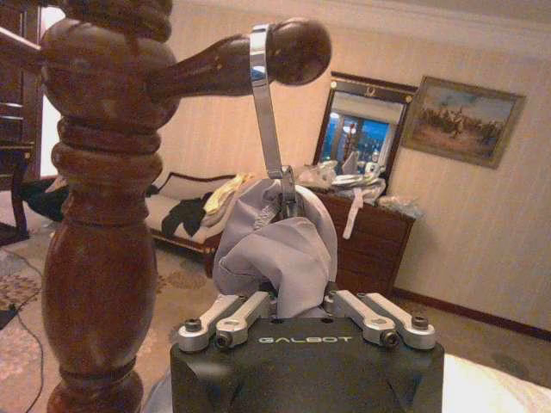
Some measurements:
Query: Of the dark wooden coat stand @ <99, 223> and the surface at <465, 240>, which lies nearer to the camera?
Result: That would be the dark wooden coat stand @ <99, 223>.
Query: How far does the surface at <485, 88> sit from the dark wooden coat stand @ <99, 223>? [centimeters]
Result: Best guess: 336.7 centimeters.
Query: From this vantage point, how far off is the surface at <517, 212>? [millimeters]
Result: The surface at <517, 212> sits about 2969 millimeters away.
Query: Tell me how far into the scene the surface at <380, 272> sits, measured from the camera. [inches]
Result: The depth is 111.3 inches.
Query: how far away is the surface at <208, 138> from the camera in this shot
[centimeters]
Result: That's 348.5 centimeters.
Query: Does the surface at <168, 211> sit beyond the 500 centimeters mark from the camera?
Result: No
